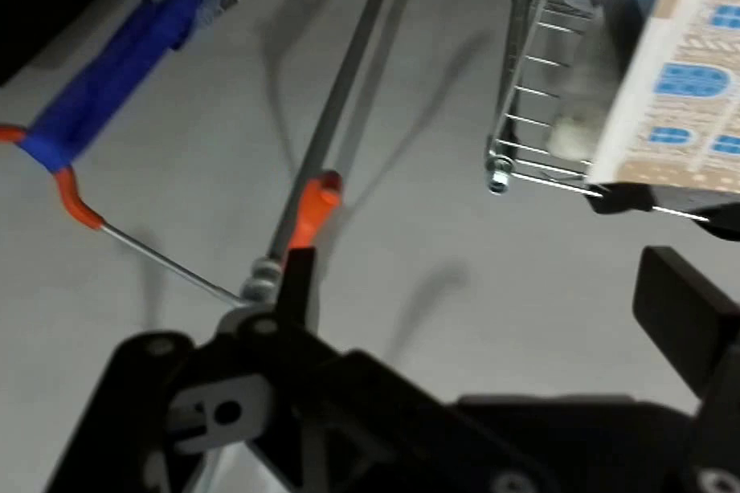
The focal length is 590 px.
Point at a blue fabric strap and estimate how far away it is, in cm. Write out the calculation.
Position in the image: (155, 30)
Edges: (100, 53), (136, 86)
Size in pixels = sqrt((136 - 100)^2 + (86 - 53)^2) = 49 px
Real size: about 4.8 cm
Distance = focal length * real size / size in pixels = 590 * 4.8 / 49 = 57.8 cm
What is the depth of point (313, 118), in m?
1.129
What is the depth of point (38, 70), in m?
1.284
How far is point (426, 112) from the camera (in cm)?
111.8
